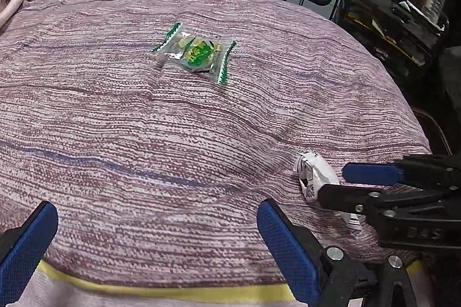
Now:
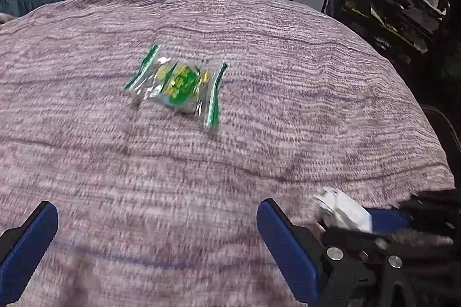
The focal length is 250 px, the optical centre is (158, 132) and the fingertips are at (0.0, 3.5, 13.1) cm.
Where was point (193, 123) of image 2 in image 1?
[206, 82]
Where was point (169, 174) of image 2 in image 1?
[186, 115]
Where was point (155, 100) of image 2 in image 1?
[177, 62]
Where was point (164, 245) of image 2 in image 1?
[181, 165]
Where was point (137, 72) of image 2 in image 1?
[161, 43]
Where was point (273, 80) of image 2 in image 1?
[273, 60]
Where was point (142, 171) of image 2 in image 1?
[164, 111]
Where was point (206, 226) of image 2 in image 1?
[215, 154]
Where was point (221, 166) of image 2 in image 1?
[228, 115]
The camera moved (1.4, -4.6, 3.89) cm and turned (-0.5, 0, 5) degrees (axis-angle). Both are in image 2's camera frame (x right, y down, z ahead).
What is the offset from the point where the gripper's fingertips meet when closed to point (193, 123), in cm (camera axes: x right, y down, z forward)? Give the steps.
Match in image 1: (206, 82)
Lens distortion: small
Corrected for the turn = (206, 82) rotated by (0.5, 0, -5) degrees = (201, 76)
Parallax in y = 76 - 123 = -47 px
Pixels from centre = 76 - 132 = -56 px
Depth = (focal length × move down - pixels from centre × move ahead) / parallax = (250 × (-4.6) - (-56) × 3.89) / (-47) = (-1150 - (-217.84)) / (-47) = -932.16 / (-47) = 19.8 cm
Right of the camera = (x - centre x) × depth / focal length = (193 - 158) × 19.8 / 250 = 2.8 cm
Down from the camera = (y - centre y) × depth / focal length = (123 - 132) × 19.8 / 250 = -0.7 cm
From the fingertips = (right, down, depth) - fingertips = (2.8, -0.7, 19.8) - (0.0, 3.5, 13.1) = (2.8, -4.2, 6.7) cm
Between the fingers? no
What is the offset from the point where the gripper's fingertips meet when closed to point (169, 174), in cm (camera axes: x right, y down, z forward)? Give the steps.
Match in image 1: (186, 115)
Lens distortion: small
Corrected for the turn = (186, 115) rotated by (0.5, 0, -5) degrees = (184, 110)
Parallax in y = 110 - 174 = -64 px
Pixels from centre = 110 - 132 = -22 px
Depth = (focal length × move down - pixels from centre × move ahead) / parallax = (250 × (-4.6) - (-22) × 3.89) / (-64) = (-1150 - (-85.58)) / (-64) = -1064.42 / (-64) = 16.6 cm
Right of the camera = (x - centre x) × depth / focal length = (169 - 158) × 16.6 / 250 = 0.7 cm
Down from the camera = (y - centre y) × depth / focal length = (174 - 132) × 16.6 / 250 = 2.8 cm
From the fingertips = (right, down, depth) - fingertips = (0.7, 2.8, 16.6) - (0.0, 3.5, 13.1) = (0.7, -0.7, 3.5) cm
Between the fingers? no
